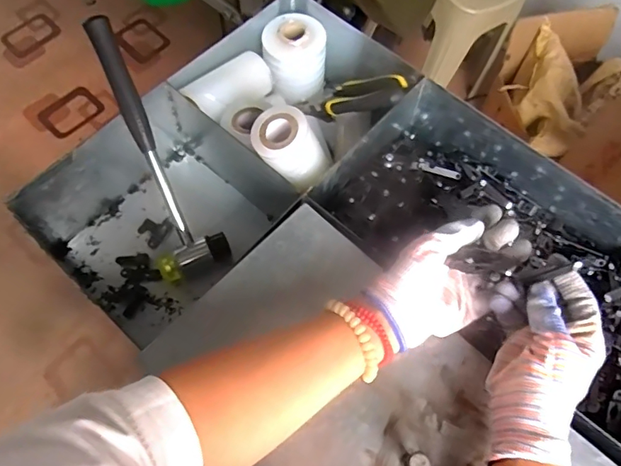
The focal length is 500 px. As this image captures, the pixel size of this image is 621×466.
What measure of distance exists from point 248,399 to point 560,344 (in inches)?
8.72

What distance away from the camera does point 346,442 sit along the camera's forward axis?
1.257ft

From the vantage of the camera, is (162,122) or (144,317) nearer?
(144,317)

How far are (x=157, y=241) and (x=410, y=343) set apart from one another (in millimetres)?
333

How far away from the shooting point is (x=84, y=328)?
1.33 m

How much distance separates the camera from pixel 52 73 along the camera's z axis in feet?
5.53

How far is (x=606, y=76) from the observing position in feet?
4.50

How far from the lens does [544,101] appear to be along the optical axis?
134.6 cm

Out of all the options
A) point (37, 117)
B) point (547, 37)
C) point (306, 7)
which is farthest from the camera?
point (37, 117)

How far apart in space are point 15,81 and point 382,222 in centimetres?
160.8

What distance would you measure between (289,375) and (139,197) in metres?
0.37

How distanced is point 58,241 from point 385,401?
409mm

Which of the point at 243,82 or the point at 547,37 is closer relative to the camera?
the point at 243,82

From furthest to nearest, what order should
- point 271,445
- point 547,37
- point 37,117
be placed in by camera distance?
1. point 37,117
2. point 547,37
3. point 271,445

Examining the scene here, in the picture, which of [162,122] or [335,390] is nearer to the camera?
[335,390]

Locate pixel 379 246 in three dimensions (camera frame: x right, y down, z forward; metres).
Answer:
(0.071, 0.014, 0.512)

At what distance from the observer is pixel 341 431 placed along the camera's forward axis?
387mm

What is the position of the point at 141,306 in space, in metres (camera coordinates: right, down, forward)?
(-0.186, 0.081, 0.549)

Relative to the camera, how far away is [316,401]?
0.34 m

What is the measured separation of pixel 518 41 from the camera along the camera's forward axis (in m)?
1.37

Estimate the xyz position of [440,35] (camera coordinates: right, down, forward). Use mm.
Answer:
(336, -513, 1288)

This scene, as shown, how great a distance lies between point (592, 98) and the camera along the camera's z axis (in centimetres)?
138.7

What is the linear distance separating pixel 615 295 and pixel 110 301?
53.1 cm
